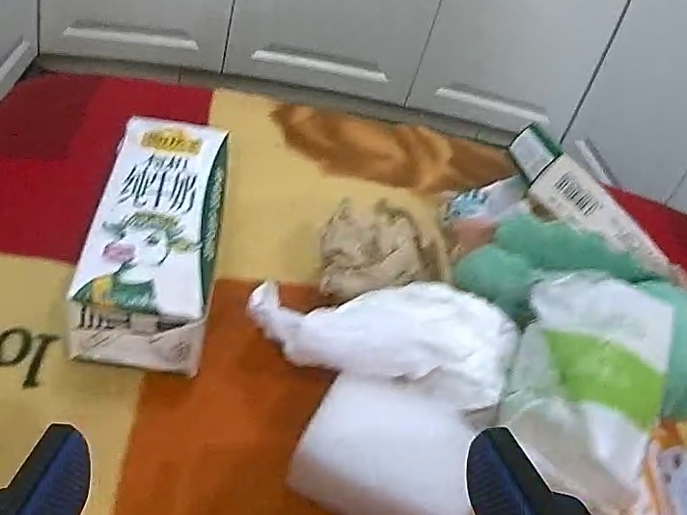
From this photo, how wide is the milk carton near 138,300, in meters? About 0.047 meters.
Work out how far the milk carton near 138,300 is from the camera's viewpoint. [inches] Roughly 7.5 inches.
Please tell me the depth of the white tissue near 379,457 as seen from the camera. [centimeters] I'd say 17.4 centimeters.
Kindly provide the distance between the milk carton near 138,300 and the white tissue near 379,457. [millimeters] That's roughly 92 millimeters.
